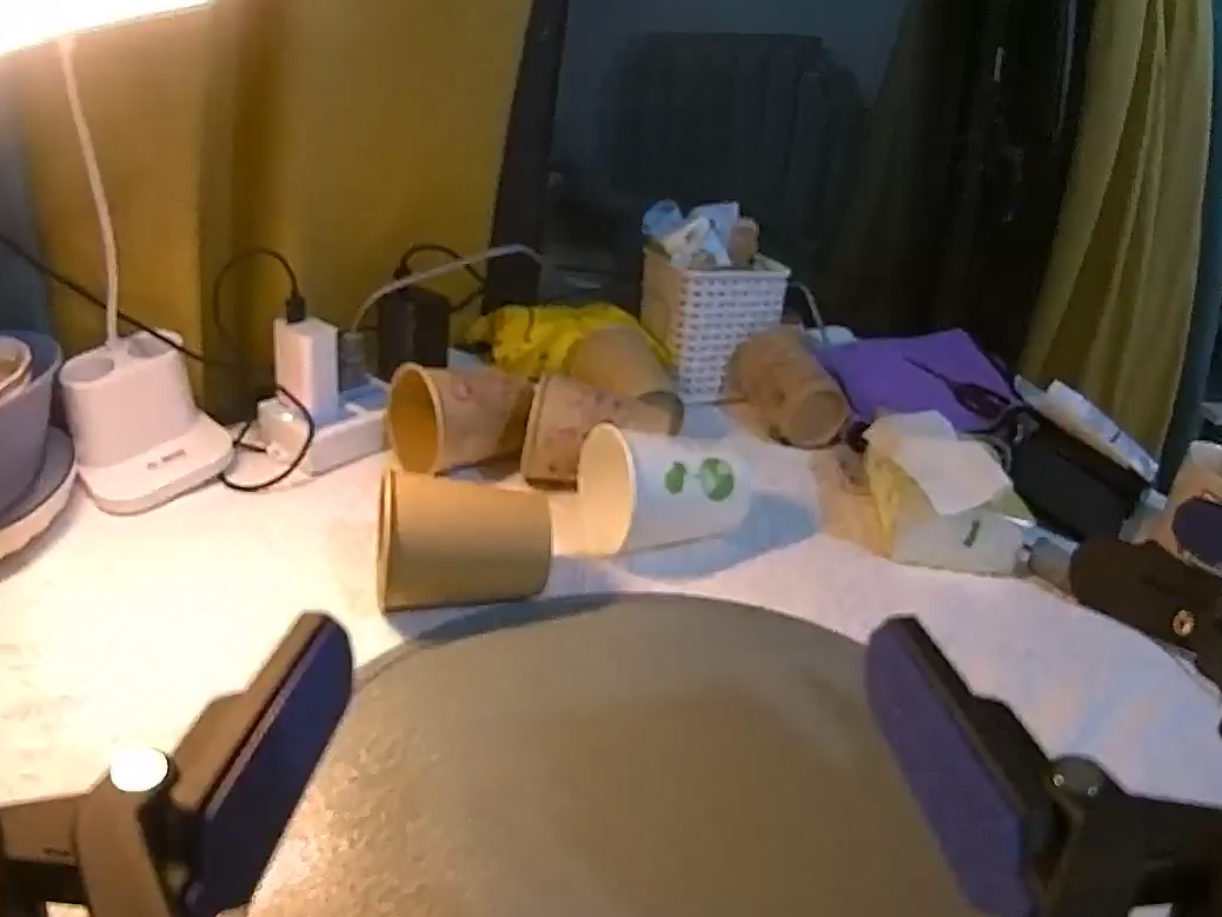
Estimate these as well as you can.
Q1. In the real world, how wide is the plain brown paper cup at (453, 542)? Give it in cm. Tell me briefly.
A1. I'd say 5.8 centimetres.

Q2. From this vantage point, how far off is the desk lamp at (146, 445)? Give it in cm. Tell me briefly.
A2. I'd say 40.3 centimetres.

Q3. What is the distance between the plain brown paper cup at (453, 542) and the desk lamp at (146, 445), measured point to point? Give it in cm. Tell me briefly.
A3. Best guess: 24.9 centimetres.

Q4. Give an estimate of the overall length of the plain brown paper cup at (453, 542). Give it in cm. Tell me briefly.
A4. Estimated 8.2 centimetres.

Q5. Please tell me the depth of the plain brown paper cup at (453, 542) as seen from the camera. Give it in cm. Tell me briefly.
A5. Around 31.8 centimetres.

